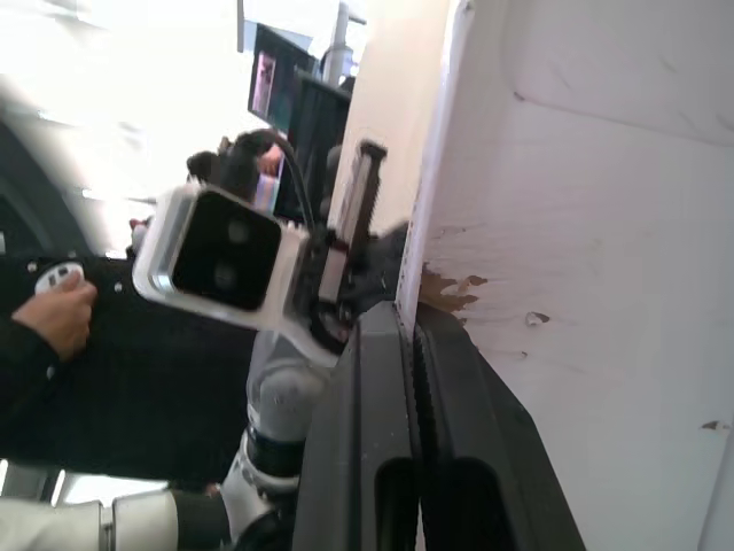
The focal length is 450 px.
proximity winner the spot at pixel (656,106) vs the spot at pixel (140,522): The spot at pixel (656,106).
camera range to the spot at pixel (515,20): 4.4 inches.
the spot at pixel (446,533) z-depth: 2.4 inches.
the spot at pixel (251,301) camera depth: 7.1 inches.
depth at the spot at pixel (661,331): 5.0 inches.
